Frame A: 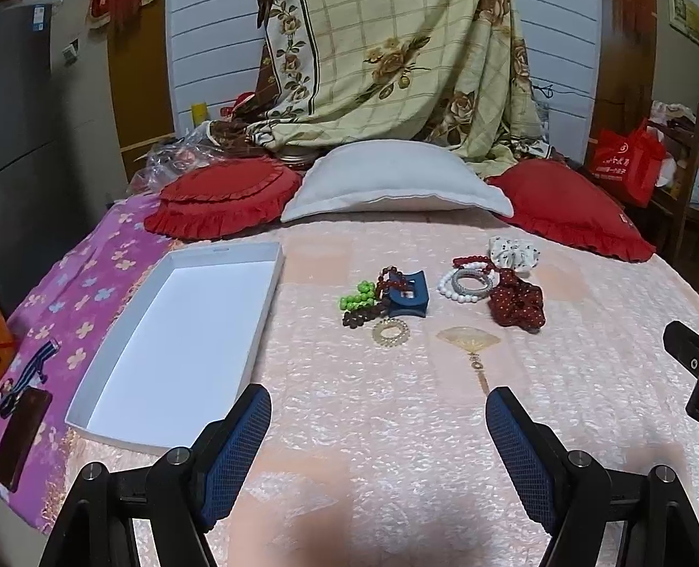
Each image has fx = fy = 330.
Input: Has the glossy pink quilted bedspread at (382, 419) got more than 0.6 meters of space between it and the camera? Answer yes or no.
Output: no
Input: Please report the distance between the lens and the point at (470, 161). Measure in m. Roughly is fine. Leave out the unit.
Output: 1.07
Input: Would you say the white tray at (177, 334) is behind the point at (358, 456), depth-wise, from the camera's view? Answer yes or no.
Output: yes
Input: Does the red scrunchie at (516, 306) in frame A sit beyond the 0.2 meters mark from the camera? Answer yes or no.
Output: yes
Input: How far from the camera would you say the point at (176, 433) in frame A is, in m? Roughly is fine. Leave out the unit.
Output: 0.27
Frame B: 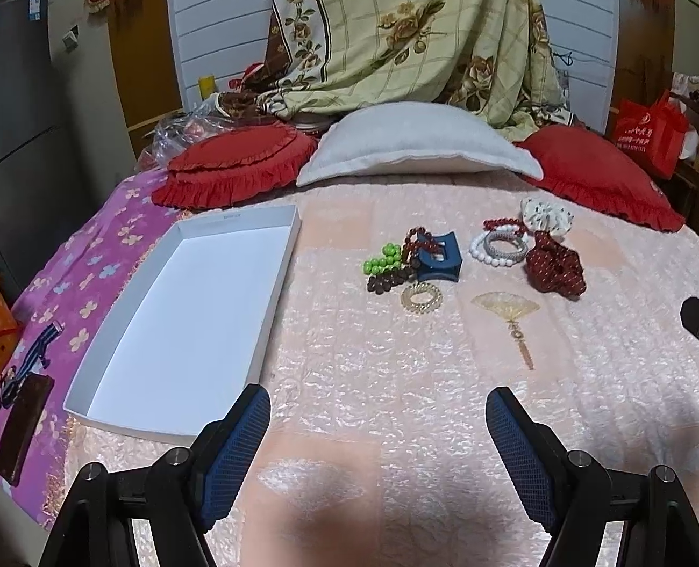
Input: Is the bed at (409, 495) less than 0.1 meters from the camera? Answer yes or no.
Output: no
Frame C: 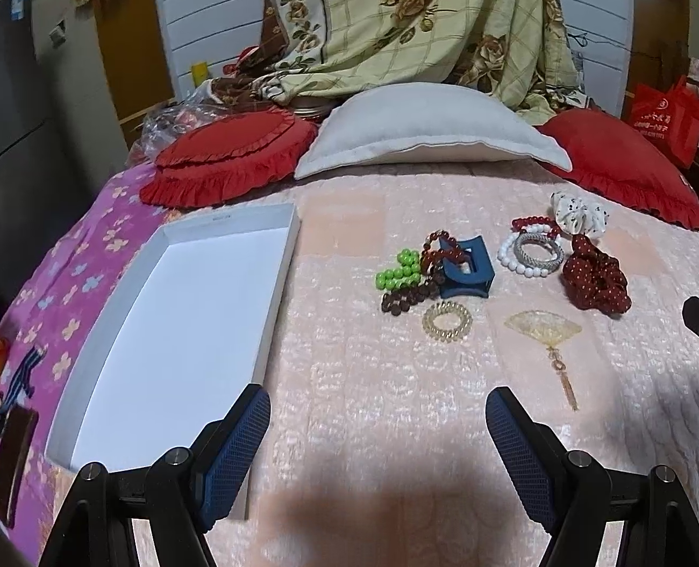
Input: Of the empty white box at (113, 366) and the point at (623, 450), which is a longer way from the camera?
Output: empty white box at (113, 366)
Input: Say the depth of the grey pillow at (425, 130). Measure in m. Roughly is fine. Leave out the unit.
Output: 0.45
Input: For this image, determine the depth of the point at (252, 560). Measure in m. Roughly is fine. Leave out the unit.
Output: 0.15
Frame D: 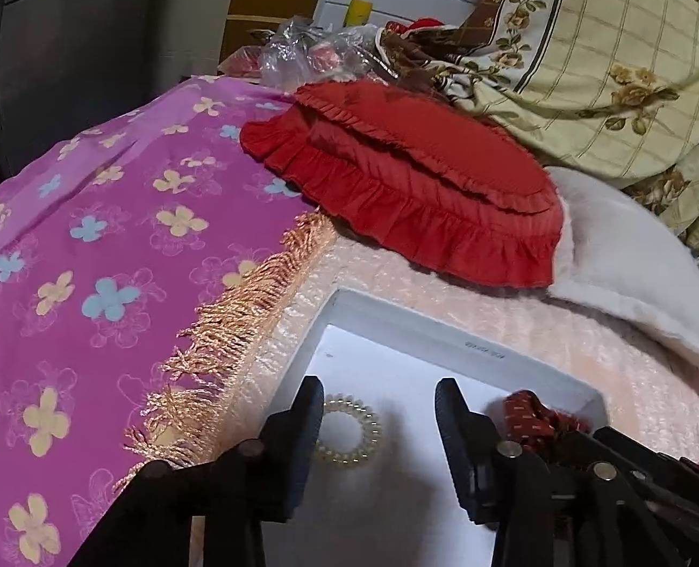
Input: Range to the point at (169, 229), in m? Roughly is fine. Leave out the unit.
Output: 0.24
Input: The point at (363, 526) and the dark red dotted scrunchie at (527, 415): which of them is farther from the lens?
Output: dark red dotted scrunchie at (527, 415)
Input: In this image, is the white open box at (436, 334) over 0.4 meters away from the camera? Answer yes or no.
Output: no
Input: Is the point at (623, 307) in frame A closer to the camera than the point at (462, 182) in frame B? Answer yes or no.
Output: yes
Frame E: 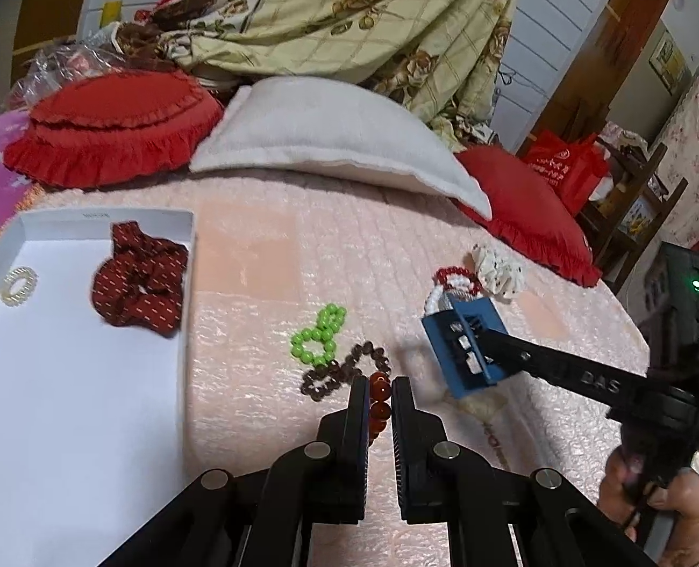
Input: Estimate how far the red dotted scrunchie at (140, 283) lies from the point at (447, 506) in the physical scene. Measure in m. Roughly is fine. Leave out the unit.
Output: 0.24
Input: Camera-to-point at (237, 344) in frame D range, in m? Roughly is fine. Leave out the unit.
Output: 0.19
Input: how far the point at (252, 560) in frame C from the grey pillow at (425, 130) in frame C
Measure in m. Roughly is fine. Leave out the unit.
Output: 0.53
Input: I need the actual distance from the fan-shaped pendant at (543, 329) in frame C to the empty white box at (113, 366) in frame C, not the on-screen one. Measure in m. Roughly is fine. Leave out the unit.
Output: 0.43
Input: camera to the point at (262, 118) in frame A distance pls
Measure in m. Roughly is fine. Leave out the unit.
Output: 1.04
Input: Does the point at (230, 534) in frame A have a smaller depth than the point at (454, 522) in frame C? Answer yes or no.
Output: no
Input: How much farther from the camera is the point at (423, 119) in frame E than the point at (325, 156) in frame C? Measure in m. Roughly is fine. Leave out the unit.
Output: 0.47
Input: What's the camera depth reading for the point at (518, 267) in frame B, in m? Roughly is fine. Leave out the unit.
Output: 0.37
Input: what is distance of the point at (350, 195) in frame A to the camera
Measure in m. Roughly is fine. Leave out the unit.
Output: 0.59
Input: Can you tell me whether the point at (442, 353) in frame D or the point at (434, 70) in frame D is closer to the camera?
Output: point at (442, 353) in frame D
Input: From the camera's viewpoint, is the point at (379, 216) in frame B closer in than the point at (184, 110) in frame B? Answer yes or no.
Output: yes
